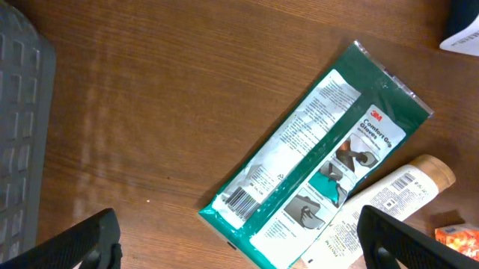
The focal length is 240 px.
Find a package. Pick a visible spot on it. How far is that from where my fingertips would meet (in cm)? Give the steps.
Where the fingertips would meet: pixel (238, 220), depth ≈ 9.5 cm
Package: pixel (358, 114), depth ≈ 31.9 cm
Forward = object depth - fingertip depth = 31.9 - 9.5 = 22.4 cm
Right of the fingertips ≈ 15.6 cm
Down from the fingertips ≈ -6.0 cm
Distance = √(forward² + right² + down²) = √(22.4² + 15.6² + (-6.0)²) = 27.9 cm
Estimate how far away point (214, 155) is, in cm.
32.7
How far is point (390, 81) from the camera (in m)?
0.32
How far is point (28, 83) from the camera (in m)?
0.27
